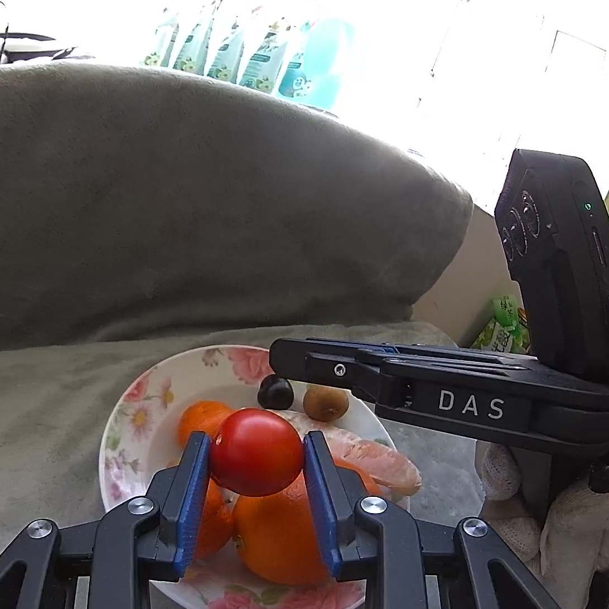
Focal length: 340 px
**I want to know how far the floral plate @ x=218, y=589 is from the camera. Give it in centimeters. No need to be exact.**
about 13 cm

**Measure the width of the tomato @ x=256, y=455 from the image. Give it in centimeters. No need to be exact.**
about 3 cm

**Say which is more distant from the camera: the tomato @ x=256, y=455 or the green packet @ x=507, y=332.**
the green packet

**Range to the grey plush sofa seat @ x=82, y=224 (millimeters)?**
about 194 mm

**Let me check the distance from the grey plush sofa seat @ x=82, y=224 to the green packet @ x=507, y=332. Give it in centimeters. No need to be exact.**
about 78 cm

